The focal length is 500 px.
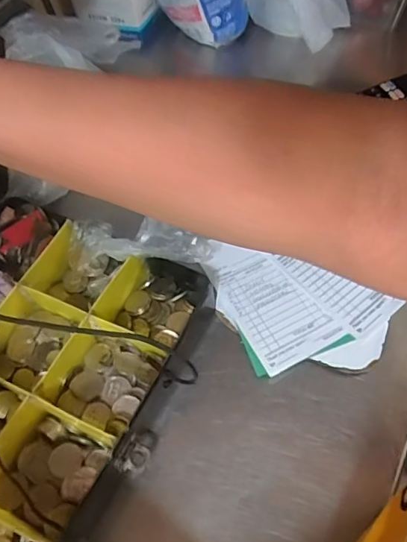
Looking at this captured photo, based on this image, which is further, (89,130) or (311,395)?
(311,395)

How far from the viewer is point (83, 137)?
22.1 centimetres

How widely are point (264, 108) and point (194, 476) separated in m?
0.293

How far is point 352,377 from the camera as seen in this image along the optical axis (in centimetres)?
41.8

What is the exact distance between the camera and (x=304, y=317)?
44.0 cm

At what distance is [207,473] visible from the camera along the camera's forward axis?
1.294ft

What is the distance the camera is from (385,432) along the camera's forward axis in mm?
397

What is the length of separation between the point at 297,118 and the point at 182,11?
510 millimetres

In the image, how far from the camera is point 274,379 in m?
0.423

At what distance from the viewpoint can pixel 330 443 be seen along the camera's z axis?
1.299ft

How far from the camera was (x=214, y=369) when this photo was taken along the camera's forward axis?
43.8cm

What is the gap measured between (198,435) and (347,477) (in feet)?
0.394

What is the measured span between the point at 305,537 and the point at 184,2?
608 millimetres

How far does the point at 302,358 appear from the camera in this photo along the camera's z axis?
42.4cm

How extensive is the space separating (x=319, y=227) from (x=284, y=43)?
50.4 centimetres

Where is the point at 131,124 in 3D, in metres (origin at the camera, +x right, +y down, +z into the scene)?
(-0.032, -0.065, 0.218)

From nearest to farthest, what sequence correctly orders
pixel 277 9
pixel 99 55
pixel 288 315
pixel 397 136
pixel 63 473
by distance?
pixel 397 136 → pixel 63 473 → pixel 288 315 → pixel 99 55 → pixel 277 9

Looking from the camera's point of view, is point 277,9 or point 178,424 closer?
point 178,424

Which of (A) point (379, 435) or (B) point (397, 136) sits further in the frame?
(A) point (379, 435)

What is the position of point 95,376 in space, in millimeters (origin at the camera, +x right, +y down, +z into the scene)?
(-90, 88, 426)

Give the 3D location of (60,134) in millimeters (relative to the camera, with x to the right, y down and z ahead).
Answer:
(-63, -61, 220)

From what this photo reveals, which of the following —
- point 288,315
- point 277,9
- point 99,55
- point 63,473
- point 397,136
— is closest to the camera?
point 397,136

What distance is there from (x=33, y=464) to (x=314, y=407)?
0.731ft
